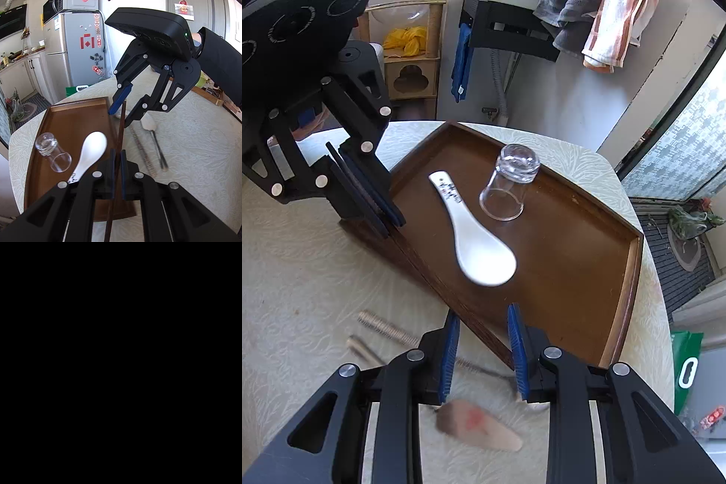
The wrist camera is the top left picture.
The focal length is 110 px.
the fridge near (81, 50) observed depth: 69.8 centimetres
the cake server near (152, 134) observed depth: 24.1 centimetres
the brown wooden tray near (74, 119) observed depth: 26.2 centimetres
